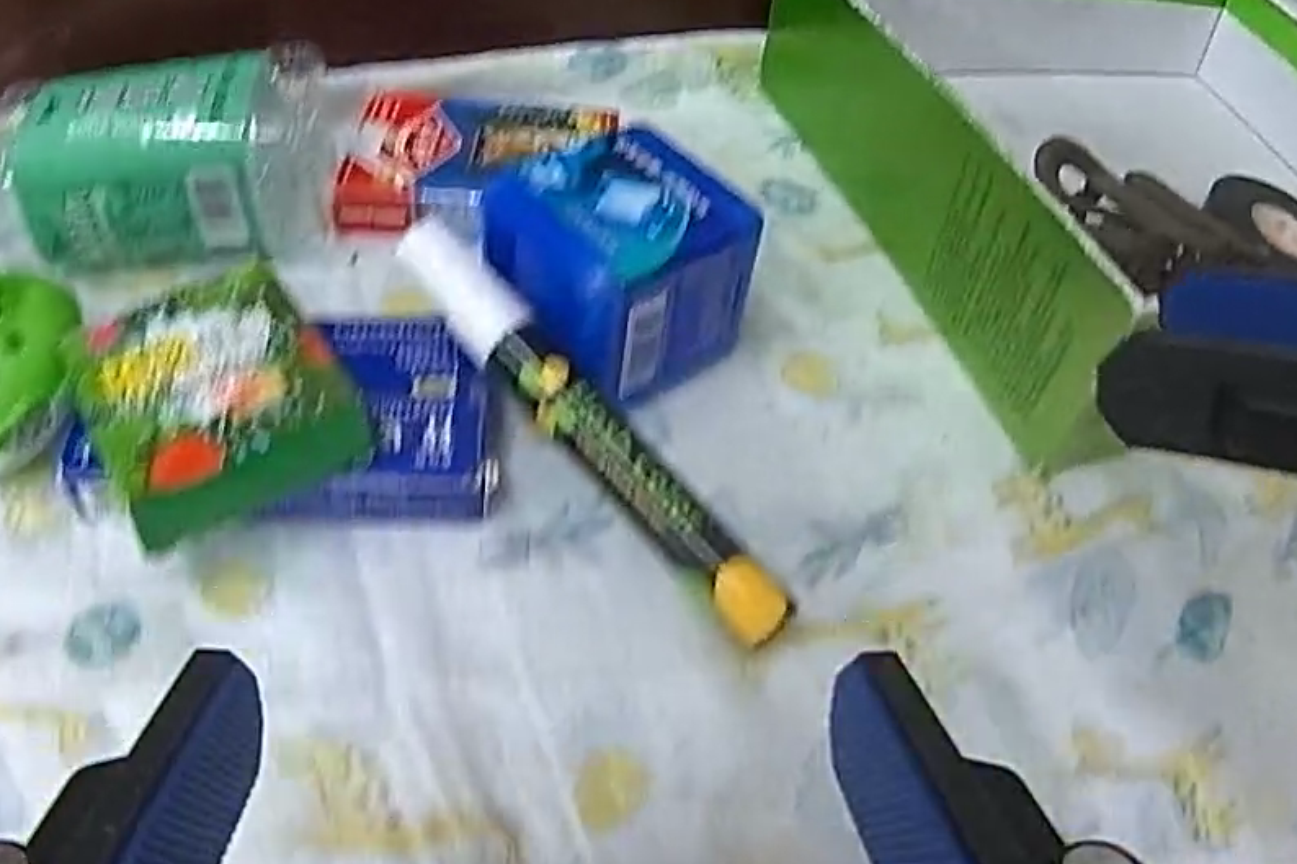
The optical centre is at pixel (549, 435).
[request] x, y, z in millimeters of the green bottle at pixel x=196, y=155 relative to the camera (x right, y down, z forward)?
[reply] (-104, -73, 268)
